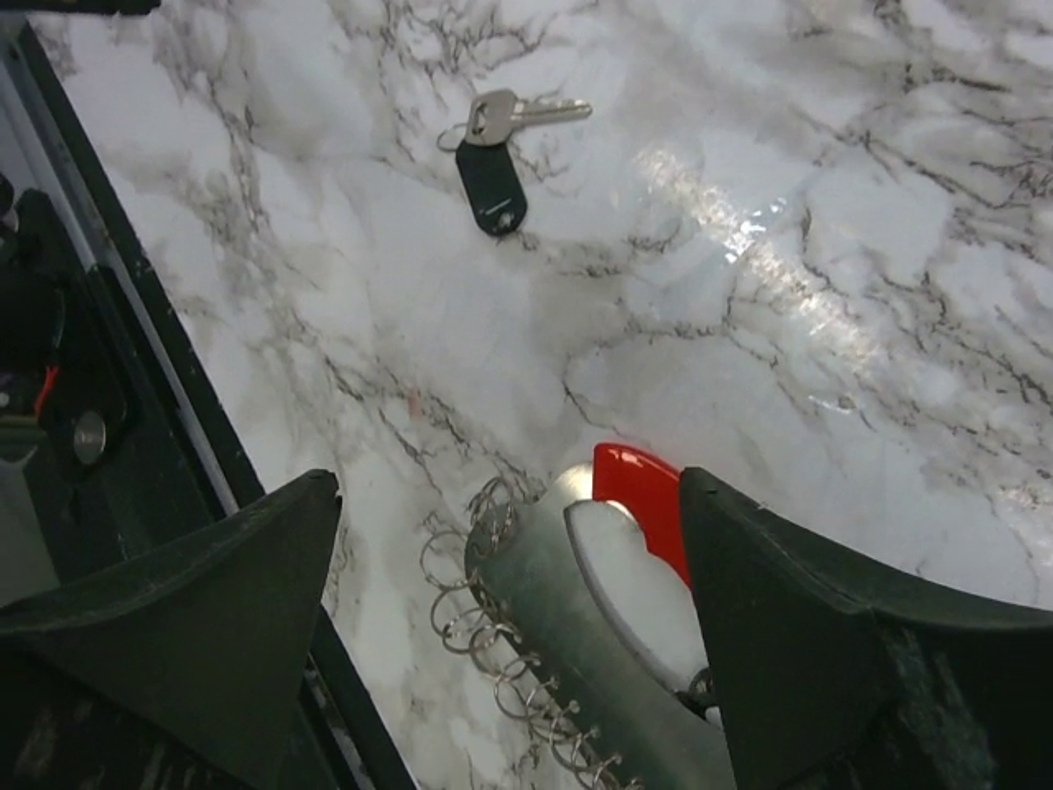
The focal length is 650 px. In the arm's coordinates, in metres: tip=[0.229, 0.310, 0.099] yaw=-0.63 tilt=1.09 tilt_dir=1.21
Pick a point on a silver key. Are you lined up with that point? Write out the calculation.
Silver key: pixel (499, 114)
Where the gripper would land if it went straight down: (617, 487)
Gap right in the picture ~ -0.045 m
Gap up in the picture ~ 0.149 m
Picture right, in the arm's axes = (cos(yaw), sin(yaw)) = (cos(-0.63), sin(-0.63)) = (0.808, -0.589)
Picture up, in the arm's axes = (-sin(yaw), cos(yaw)) = (0.589, 0.808)
Move = gap right * picture right + gap up * picture up = -0.045 * (0.808, -0.589) + 0.149 * (0.589, 0.808) = (0.051, 0.147) m
Goal = tip + move = (0.229, 0.310) + (0.051, 0.147) = (0.280, 0.457) m
Distance to move = sqrt(0.051**2 + 0.147**2) = 0.156 m
Lined up (within 0.02 m)? 0.156 >= 0.02, so no
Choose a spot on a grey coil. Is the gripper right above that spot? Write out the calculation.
Grey coil: pixel (473, 629)
Where the gripper would land if it went straight down: (617, 487)
Gap right in the picture ~ -0.064 m
Gap up in the picture ~ -0.053 m
Picture right, in the arm's axes = (cos(yaw), sin(yaw)) = (cos(-0.63), sin(-0.63)) = (0.808, -0.589)
Picture up, in the arm's axes = (-sin(yaw), cos(yaw)) = (0.589, 0.808)
Move = gap right * picture right + gap up * picture up = -0.064 * (0.808, -0.589) + (-0.053) * (0.589, 0.808) = (-0.083, -0.005) m
Goal = tip + move = (0.229, 0.310) + (-0.083, -0.005) = (0.146, 0.305) m
Distance to move = sqrt((-0.083)**2 + (-0.005)**2) = 0.083 m
Lined up (within 0.02 m)? 0.083 >= 0.02, so no
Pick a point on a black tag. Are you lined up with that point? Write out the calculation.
Black tag: pixel (487, 171)
Where the gripper would land if it went straight down: (617, 487)
Gap right in the picture ~ -0.051 m
Gap up in the picture ~ 0.125 m
Picture right, in the arm's axes = (cos(yaw), sin(yaw)) = (cos(-0.63), sin(-0.63)) = (0.808, -0.589)
Picture up, in the arm's axes = (-sin(yaw), cos(yaw)) = (0.589, 0.808)
Move = gap right * picture right + gap up * picture up = -0.051 * (0.808, -0.589) + 0.125 * (0.589, 0.808) = (0.032, 0.131) m
Goal = tip + move = (0.229, 0.310) + (0.032, 0.131) = (0.261, 0.441) m
Distance to move = sqrt(0.032**2 + 0.131**2) = 0.135 m
Lined up (within 0.02 m)? 0.135 >= 0.02, so no
